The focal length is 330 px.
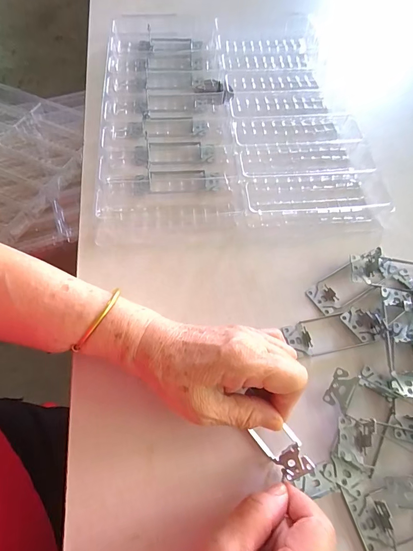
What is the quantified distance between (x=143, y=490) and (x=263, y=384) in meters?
0.136

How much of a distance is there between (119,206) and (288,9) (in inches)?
24.41

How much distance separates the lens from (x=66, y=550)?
0.808ft

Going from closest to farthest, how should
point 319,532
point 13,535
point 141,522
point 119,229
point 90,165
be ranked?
point 319,532 → point 141,522 → point 13,535 → point 119,229 → point 90,165

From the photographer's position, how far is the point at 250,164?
1.435ft

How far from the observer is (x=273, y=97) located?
0.479m

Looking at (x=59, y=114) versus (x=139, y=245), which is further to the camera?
(x=59, y=114)

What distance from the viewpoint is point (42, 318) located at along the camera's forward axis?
274mm

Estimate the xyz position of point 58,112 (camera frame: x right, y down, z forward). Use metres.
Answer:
(-0.338, -0.372, 0.754)

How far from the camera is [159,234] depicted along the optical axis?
38.6 centimetres

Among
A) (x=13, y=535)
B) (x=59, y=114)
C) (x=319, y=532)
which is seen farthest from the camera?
(x=59, y=114)

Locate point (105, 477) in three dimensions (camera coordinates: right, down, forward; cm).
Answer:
(-8.3, 16.6, 27.2)

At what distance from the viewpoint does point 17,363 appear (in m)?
1.108

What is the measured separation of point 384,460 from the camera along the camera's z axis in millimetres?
274

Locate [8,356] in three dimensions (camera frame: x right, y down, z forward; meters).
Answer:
(-0.663, 0.272, 1.106)

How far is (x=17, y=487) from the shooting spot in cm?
31.0

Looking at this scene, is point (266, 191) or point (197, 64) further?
point (197, 64)

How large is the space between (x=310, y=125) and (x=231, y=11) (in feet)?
1.386

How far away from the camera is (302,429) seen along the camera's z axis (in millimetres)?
294

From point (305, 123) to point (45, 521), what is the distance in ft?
1.811

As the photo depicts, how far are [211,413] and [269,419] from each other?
47mm

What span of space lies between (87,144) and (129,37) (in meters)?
0.232

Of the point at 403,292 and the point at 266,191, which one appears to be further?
the point at 266,191
